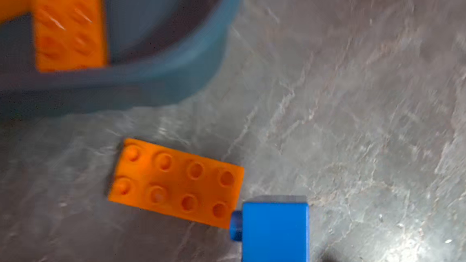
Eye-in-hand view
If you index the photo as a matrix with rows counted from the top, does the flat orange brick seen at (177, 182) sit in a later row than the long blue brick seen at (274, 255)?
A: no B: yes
A
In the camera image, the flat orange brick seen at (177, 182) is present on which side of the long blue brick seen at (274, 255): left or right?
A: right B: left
B
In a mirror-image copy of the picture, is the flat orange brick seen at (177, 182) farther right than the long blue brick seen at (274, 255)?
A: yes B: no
A
